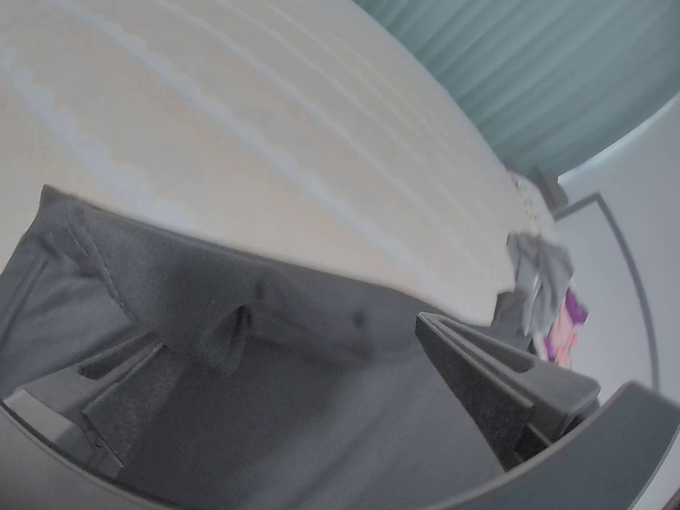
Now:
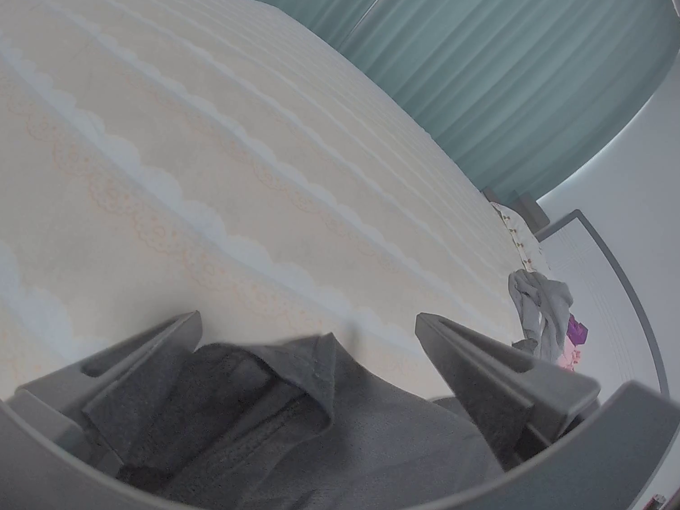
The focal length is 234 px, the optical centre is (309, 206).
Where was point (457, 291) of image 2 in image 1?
[432, 208]
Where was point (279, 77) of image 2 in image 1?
[275, 11]
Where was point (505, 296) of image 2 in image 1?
[502, 248]
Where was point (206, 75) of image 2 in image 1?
[204, 5]
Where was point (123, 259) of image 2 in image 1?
[118, 97]
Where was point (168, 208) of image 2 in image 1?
[156, 75]
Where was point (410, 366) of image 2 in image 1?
[349, 235]
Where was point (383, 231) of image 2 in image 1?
[348, 130]
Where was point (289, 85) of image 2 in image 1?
[283, 18]
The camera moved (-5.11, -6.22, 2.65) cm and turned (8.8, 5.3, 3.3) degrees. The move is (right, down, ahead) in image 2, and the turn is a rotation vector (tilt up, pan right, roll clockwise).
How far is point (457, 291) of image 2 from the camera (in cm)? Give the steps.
Match in image 1: (432, 208)
Lens distortion: too large to triangulate
Depth ≈ 22.9 cm
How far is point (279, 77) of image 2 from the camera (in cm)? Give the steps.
Match in image 1: (275, 11)
Lens distortion: too large to triangulate
Depth ≈ 27.8 cm
